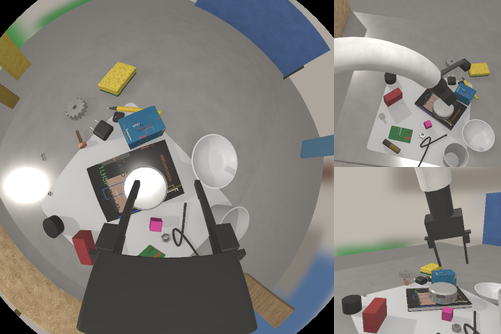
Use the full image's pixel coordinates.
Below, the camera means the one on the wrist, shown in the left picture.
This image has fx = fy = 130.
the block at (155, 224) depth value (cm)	26
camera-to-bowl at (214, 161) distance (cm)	31
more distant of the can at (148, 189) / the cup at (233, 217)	cup
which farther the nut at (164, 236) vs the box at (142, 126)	nut
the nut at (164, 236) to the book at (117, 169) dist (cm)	18
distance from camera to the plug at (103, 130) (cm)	24
